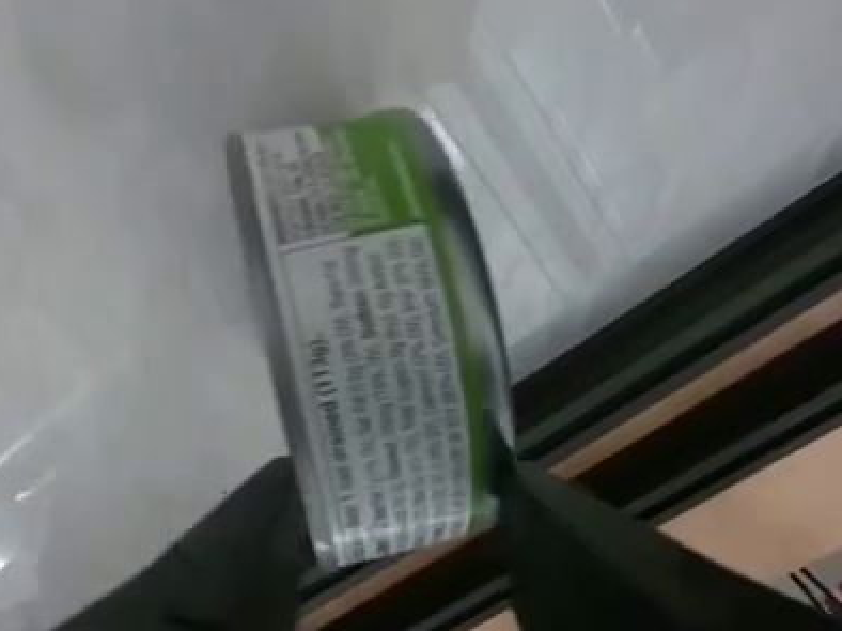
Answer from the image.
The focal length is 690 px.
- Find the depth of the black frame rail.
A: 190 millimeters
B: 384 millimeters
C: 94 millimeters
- A
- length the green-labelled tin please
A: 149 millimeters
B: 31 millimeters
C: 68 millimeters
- C
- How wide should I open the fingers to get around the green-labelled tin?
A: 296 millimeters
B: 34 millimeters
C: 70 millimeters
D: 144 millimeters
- B
